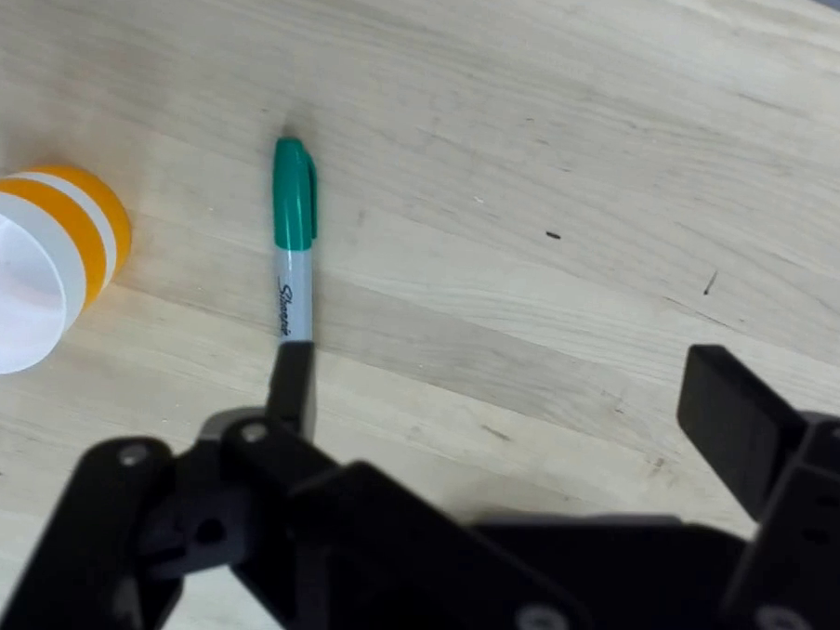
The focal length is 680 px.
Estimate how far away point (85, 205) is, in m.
0.304
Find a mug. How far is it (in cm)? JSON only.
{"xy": [3, 255], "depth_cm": 33.5}
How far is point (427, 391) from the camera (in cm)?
37.7
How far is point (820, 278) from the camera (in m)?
0.345
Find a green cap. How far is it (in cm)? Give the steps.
Pixel: (296, 182)
Endpoints: (295, 138), (295, 250)
Size in pixels = 250 - 138 = 112 px
Physical size ≈ 5.2 cm
Depth = focal length * physical size / size in pixels = 680 * 5.2 / 112 = 31.6 cm
